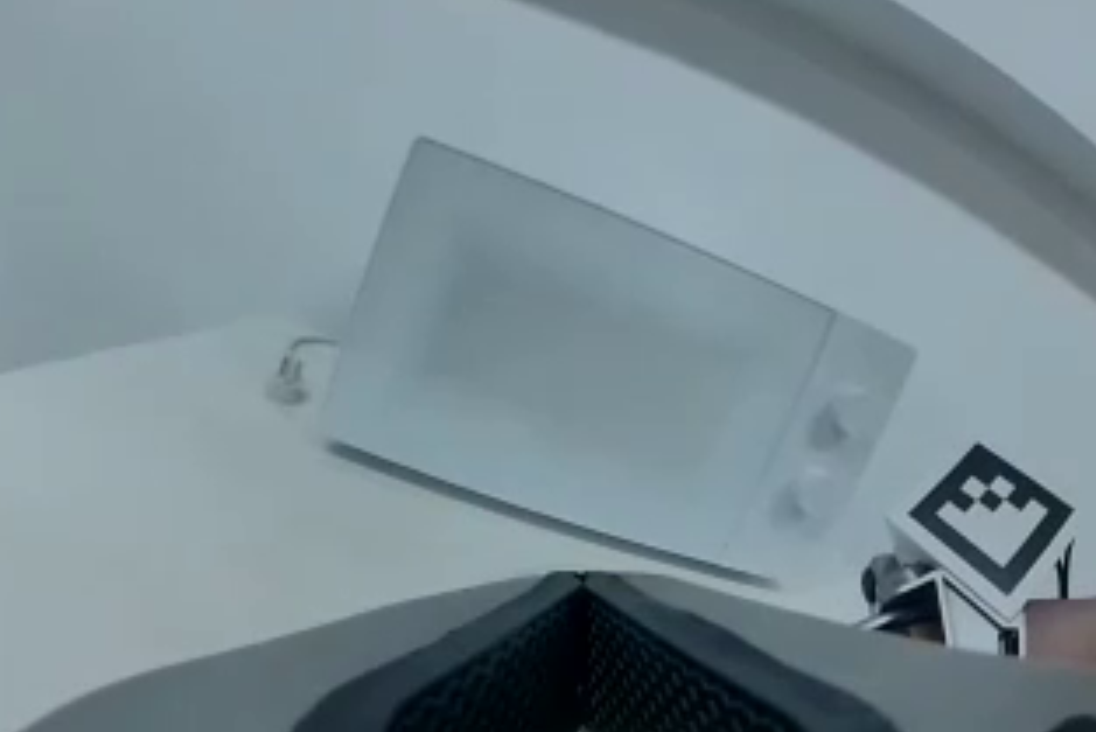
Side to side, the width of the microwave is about 25.1 centimetres.
